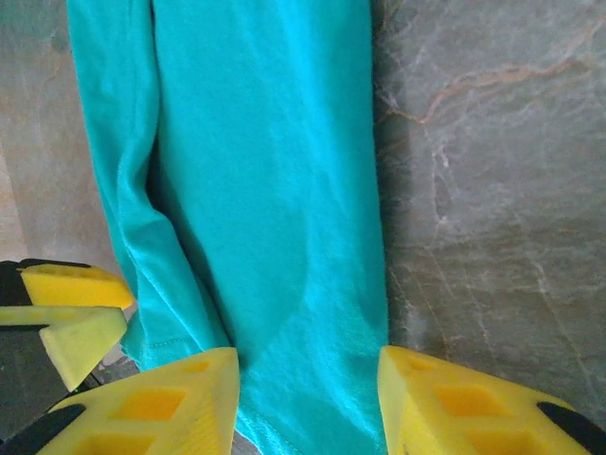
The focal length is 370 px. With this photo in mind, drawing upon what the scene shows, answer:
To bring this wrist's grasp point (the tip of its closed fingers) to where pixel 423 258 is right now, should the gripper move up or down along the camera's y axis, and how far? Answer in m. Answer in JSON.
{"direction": "up", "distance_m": 0.027}

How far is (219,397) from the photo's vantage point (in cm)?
7.5

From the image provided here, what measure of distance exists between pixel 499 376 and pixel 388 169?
0.179ft

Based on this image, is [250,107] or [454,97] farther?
[250,107]

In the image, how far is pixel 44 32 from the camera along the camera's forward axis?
274 mm

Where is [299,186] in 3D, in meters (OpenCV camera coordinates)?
(-0.002, -0.012, 0.113)

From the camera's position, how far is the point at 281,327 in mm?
133

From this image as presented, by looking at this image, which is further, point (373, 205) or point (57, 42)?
point (57, 42)

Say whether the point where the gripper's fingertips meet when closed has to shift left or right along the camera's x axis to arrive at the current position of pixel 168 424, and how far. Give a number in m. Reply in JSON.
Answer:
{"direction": "left", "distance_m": 0.022}

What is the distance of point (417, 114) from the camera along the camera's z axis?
0.085m

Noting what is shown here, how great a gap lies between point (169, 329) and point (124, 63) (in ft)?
0.422

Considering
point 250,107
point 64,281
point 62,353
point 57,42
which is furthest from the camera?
point 57,42

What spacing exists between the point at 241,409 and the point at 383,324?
0.093m

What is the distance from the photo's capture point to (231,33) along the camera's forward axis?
12.1 cm

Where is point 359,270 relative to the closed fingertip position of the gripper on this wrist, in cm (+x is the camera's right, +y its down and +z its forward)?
(1.4, -2.3, 0.6)

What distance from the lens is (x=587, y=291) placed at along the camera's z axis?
68 millimetres

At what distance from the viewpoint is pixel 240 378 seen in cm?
15.8

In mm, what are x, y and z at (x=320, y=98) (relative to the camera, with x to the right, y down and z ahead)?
(3, -31, 92)

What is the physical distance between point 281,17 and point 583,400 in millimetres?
114

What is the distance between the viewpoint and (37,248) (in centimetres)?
49.2

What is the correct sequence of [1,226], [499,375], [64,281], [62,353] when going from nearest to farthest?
[499,375], [62,353], [64,281], [1,226]

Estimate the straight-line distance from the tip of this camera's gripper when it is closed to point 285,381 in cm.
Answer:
5.1

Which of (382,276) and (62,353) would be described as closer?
(382,276)

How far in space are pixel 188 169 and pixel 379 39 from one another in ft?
0.312

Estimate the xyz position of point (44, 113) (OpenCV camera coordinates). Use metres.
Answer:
(-0.229, -0.097, 0.320)

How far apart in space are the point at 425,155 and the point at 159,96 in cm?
12.2

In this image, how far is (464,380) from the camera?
7.1 cm
